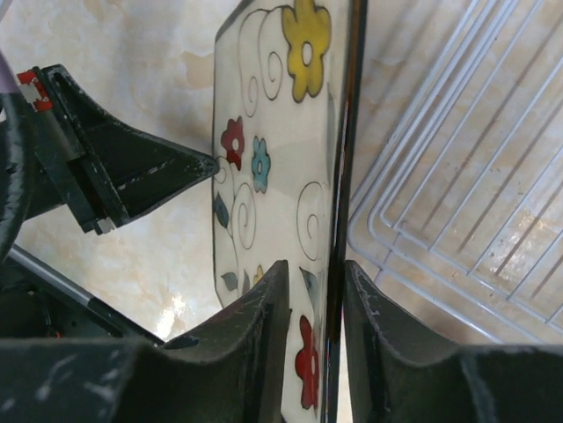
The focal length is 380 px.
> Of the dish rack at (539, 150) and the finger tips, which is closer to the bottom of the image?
The finger tips
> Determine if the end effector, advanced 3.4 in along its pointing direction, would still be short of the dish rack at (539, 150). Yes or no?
Yes
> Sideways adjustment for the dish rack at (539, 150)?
Right 0.147 m
